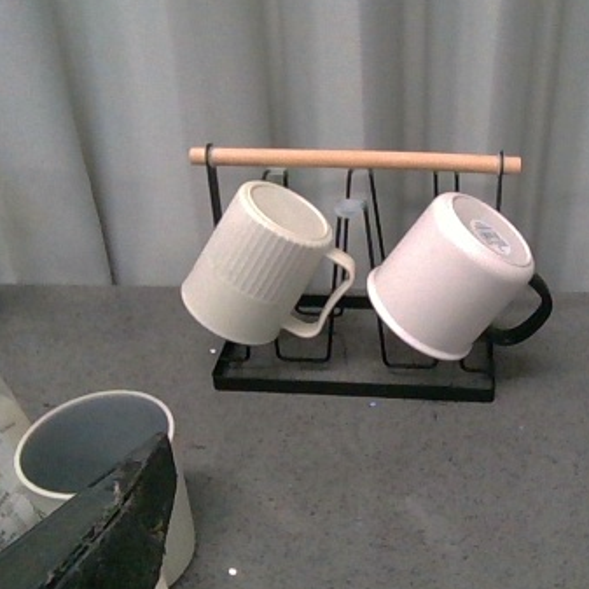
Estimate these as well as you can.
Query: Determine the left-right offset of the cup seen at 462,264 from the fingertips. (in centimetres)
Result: I'd say 3.8 centimetres right.
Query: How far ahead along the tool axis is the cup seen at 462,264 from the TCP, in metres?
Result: Approximately 0.330 metres.
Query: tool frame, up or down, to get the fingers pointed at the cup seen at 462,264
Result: Move the gripper down.
